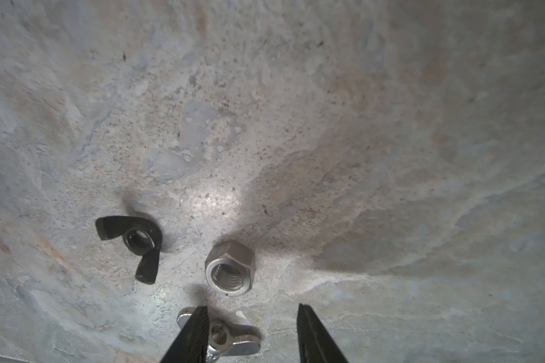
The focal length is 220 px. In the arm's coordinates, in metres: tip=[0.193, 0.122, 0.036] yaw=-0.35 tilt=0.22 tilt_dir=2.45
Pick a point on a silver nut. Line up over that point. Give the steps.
Silver nut: pixel (229, 263)
Going straight down, the gripper lands at: (259, 274)
Offset right in the picture: about -0.013 m
Offset up in the picture: about 0.012 m
Picture right, in the arm's axes = (cos(yaw), sin(yaw)) = (cos(-0.35), sin(-0.35)) = (0.939, -0.343)
Picture up, in the arm's axes = (-sin(yaw), cos(yaw)) = (0.343, 0.939)
Move = offset right * picture right + offset up * picture up = -0.013 * (0.939, -0.343) + 0.012 * (0.343, 0.939) = (-0.008, 0.016) m
Target = tip + move = (0.193, 0.122) + (-0.008, 0.016) = (0.185, 0.138) m
Length of the move = sqrt((-0.008)^2 + 0.016^2) = 0.018 m
Lined up to begin with (within 0.02 m)? 0.018 < 0.02, so yes
